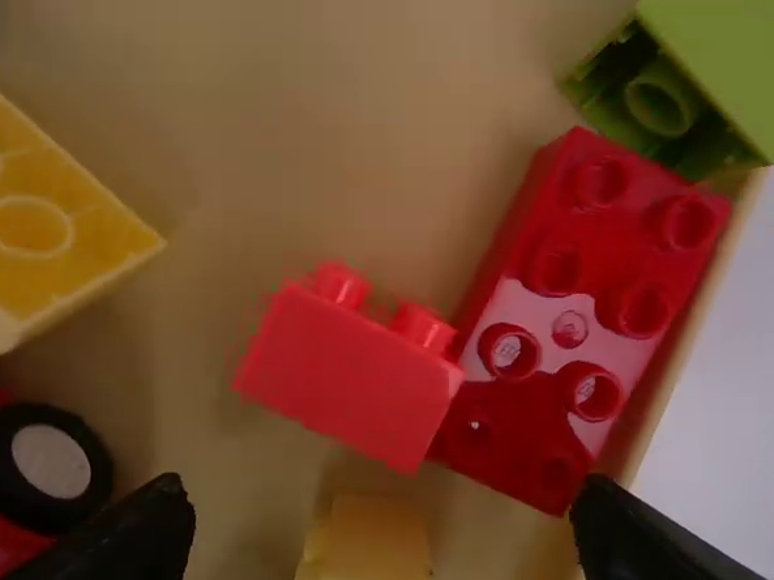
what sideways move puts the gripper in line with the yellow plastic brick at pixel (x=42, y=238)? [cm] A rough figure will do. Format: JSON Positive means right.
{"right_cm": -6}

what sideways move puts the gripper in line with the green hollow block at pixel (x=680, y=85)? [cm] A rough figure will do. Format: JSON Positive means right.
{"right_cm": 5}

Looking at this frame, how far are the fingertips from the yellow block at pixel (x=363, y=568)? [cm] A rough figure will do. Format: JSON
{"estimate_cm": 1}

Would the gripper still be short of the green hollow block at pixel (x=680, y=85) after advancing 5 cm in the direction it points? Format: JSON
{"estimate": false}

